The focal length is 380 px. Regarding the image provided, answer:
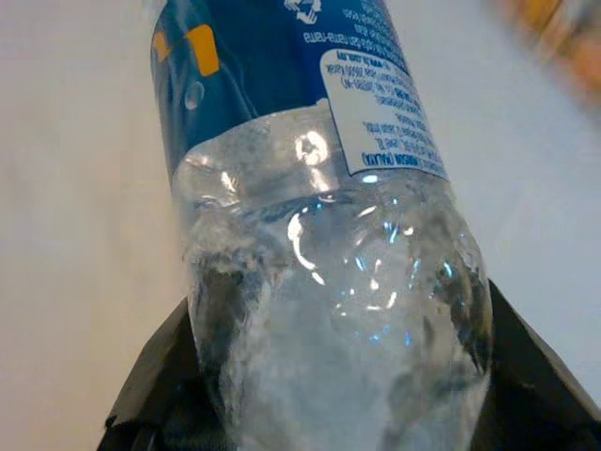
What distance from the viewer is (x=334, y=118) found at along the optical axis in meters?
0.065

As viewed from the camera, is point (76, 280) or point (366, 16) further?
point (76, 280)

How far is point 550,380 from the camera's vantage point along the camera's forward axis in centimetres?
6.4

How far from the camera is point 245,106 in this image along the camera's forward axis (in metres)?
0.068

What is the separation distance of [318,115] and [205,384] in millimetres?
51

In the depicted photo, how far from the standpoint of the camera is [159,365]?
65mm

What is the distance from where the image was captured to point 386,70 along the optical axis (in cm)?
7.3

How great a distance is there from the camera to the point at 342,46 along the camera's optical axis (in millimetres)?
70

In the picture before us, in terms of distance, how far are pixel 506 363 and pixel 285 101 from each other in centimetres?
5.9

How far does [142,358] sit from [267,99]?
0.166ft

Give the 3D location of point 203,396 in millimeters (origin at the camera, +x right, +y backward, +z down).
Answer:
(-18, -67, 30)

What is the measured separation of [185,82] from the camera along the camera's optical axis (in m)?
0.075

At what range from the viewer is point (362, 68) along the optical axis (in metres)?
0.070

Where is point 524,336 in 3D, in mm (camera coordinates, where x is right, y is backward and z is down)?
(40, -68, 19)

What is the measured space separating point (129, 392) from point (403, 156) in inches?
2.42

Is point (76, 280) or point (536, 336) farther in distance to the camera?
point (76, 280)

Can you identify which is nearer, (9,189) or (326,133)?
(326,133)
